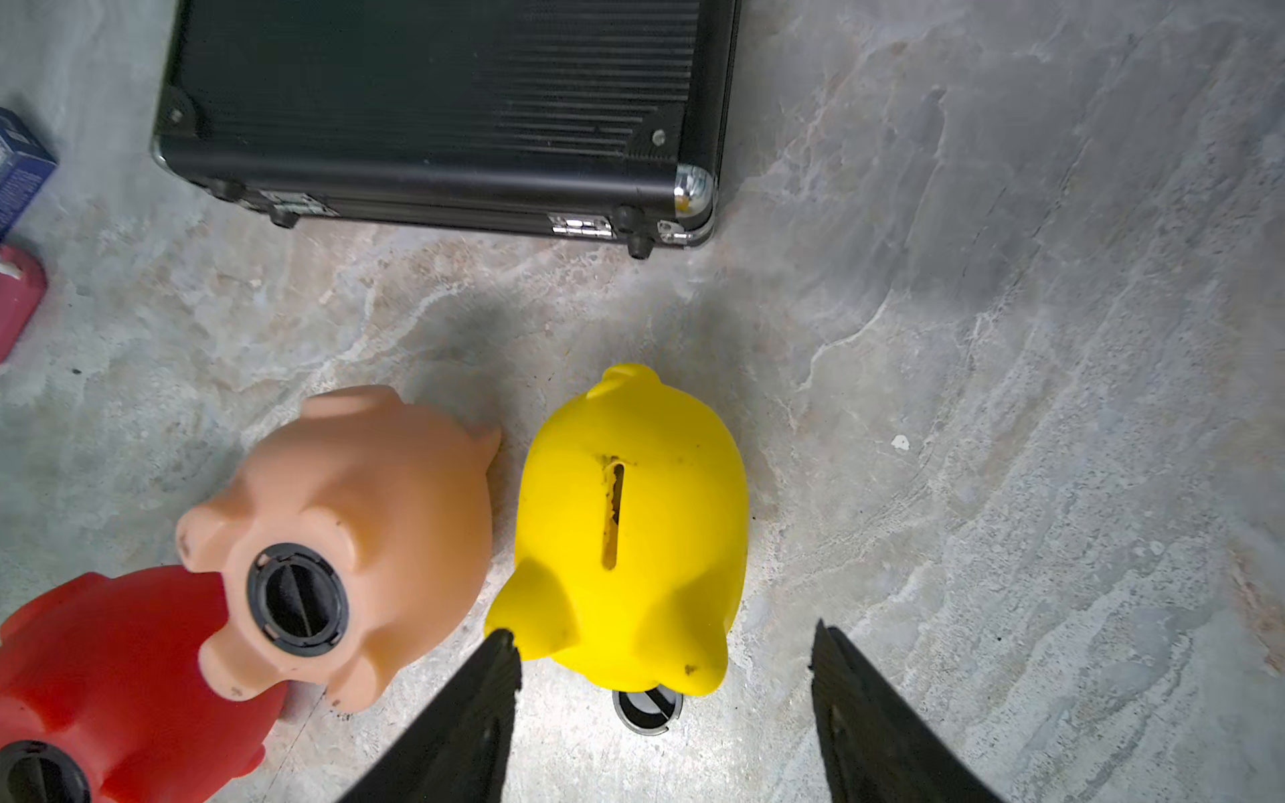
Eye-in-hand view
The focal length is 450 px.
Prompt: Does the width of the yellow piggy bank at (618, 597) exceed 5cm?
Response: Yes

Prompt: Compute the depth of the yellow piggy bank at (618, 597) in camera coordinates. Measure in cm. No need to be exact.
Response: 15cm

